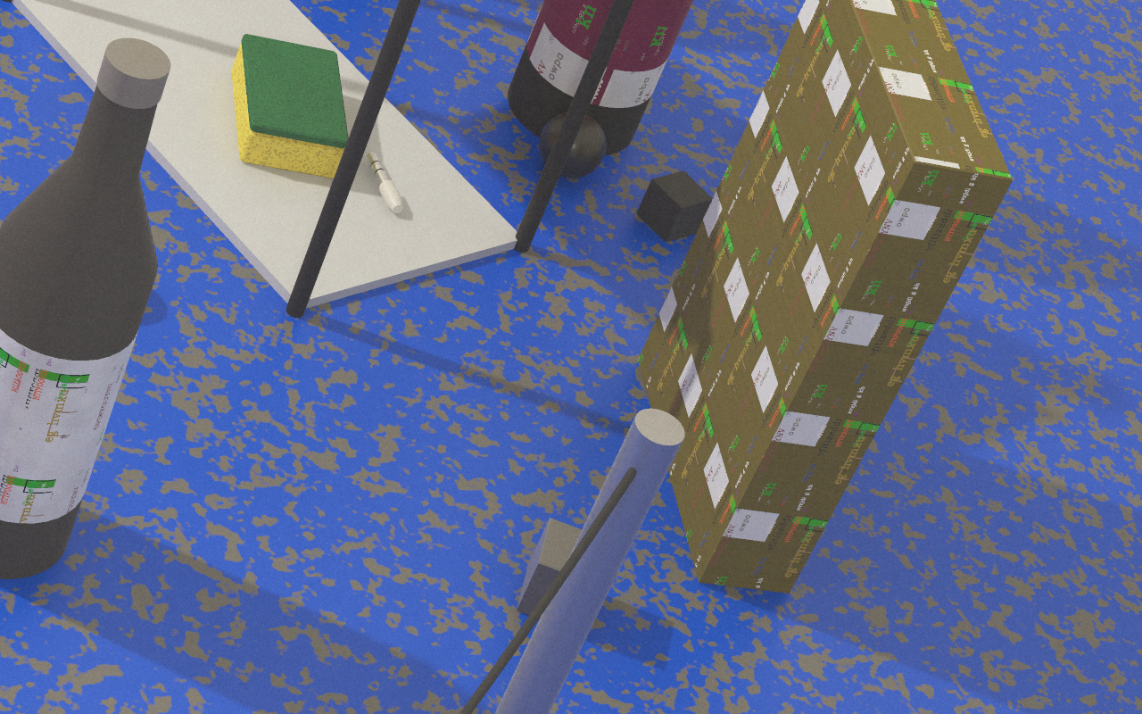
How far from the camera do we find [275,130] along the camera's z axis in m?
1.84

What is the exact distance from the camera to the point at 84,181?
141.4 cm

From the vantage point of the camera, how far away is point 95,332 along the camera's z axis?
144.5cm

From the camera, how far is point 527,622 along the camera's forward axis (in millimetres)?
1179

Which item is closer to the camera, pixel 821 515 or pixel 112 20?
pixel 821 515

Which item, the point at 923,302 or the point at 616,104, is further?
the point at 616,104

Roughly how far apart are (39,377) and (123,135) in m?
0.13

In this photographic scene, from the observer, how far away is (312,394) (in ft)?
5.67

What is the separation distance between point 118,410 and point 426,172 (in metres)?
0.33

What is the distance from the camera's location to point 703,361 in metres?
1.75

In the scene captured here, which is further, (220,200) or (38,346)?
(220,200)

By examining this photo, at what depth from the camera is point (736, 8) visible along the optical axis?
219.8cm

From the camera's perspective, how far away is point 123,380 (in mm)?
1683

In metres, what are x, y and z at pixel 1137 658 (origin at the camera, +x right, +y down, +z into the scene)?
(0.330, 0.176, 1.799)

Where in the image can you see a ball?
[582,148]

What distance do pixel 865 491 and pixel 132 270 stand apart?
559 millimetres

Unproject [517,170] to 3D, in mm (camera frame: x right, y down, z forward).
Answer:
(-34, -119, 1957)

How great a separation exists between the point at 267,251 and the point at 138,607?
1.008 ft

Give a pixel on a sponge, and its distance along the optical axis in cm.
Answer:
(289,106), 186.1 cm
